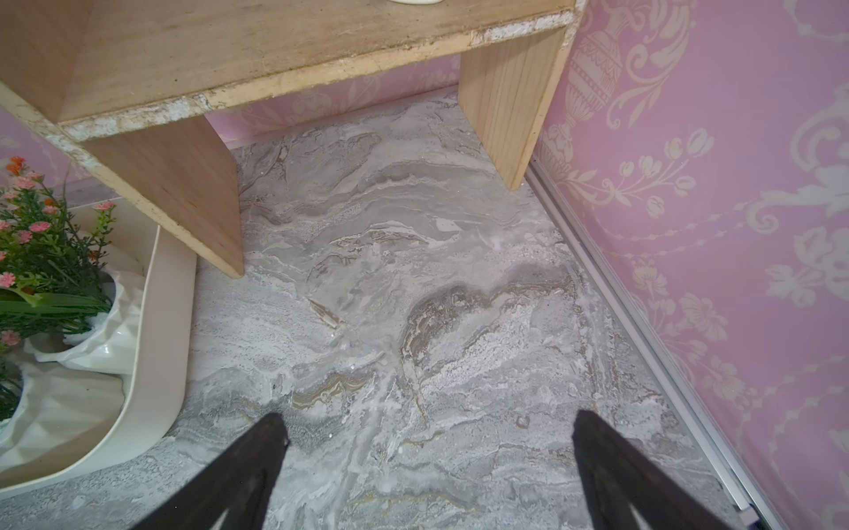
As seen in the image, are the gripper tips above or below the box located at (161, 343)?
below
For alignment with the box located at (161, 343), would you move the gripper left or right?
left
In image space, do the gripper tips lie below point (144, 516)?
no
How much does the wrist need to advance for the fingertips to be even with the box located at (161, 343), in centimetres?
15.8
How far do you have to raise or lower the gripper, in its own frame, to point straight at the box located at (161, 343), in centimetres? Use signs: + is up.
-10.8
